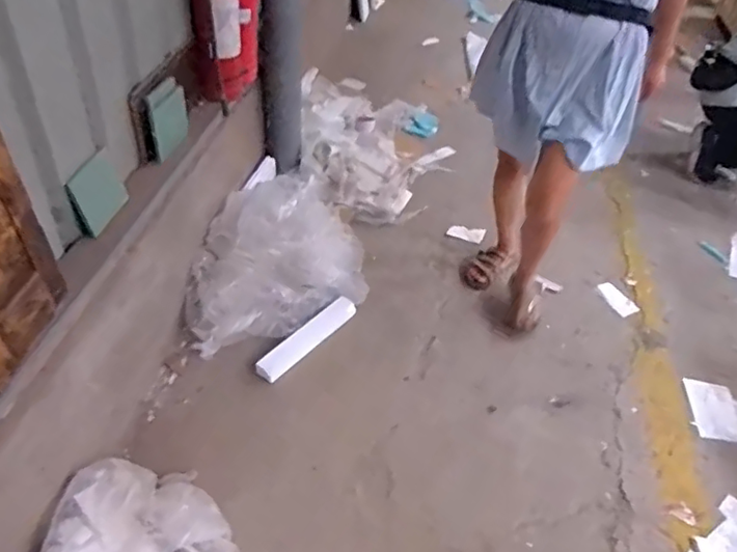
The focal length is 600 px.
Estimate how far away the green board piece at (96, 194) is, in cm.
143.8
